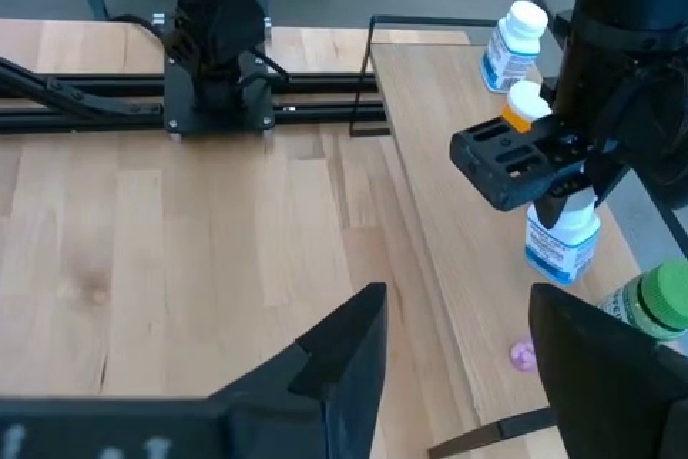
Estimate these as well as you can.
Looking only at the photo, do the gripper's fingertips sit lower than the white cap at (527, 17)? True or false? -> true
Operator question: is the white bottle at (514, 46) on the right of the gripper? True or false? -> true
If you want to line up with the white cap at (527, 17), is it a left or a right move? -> right
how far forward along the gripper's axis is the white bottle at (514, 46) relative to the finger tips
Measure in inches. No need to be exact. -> 16 inches
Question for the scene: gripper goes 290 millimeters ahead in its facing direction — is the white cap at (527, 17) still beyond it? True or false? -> true
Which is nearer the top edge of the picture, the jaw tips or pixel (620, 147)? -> pixel (620, 147)
